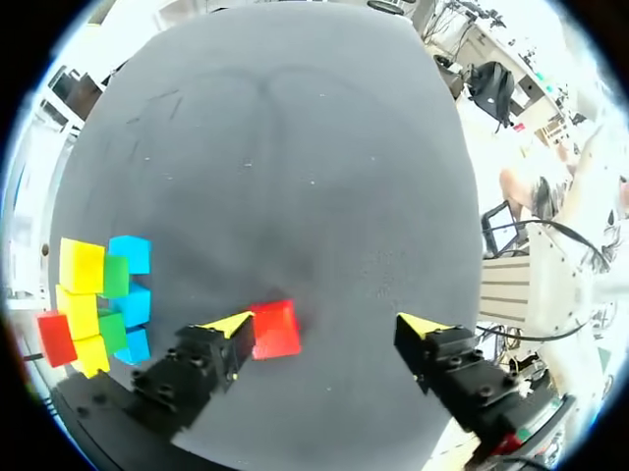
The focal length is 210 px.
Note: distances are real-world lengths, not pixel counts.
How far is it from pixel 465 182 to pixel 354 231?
5.50 inches

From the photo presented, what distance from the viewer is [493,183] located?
0.95m

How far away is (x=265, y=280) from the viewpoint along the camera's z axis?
0.14 meters

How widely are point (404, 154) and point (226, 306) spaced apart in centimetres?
20.0

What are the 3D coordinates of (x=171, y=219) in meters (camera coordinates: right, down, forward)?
(-0.130, -0.018, 0.141)

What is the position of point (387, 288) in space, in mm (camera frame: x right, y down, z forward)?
(50, 38, 153)

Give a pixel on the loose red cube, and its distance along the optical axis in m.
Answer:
(274, 330), 0.112 m

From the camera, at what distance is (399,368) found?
0.473 ft

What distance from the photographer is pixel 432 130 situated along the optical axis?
18.1 centimetres

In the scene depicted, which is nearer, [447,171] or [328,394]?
[328,394]

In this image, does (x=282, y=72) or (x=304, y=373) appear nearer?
(x=304, y=373)

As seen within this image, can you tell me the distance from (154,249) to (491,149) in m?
1.83

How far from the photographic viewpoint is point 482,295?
40.9 centimetres

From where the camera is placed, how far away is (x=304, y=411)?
0.13 m

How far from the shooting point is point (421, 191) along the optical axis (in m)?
0.17

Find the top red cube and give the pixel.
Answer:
(57, 339)

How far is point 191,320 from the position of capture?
0.13 meters

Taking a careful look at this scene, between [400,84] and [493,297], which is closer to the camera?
[400,84]

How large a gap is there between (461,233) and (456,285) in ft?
0.16
